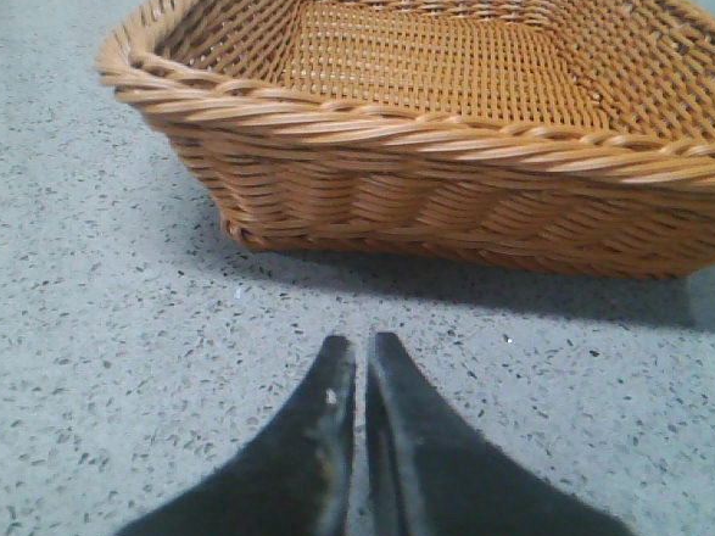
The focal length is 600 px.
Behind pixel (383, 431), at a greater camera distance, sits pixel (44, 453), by 0.05 m.
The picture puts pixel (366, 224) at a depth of 0.19 m.
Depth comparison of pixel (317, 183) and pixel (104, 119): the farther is pixel (104, 119).
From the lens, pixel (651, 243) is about 0.19 m away.
